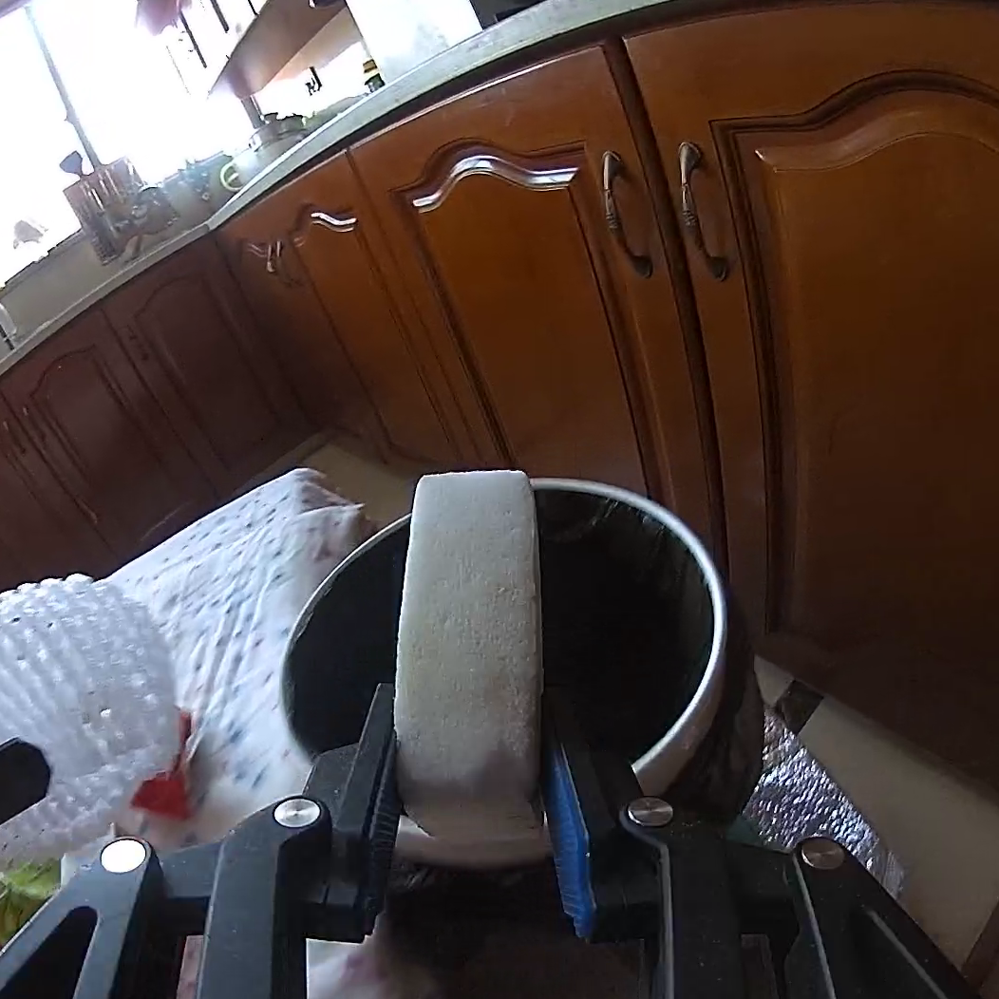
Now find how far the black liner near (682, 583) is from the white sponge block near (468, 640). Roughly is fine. 18 cm or so.
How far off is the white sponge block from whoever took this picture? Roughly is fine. Around 11 cm.
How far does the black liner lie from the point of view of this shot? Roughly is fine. The depth is 26 cm.
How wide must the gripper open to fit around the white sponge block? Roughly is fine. About 3 cm.
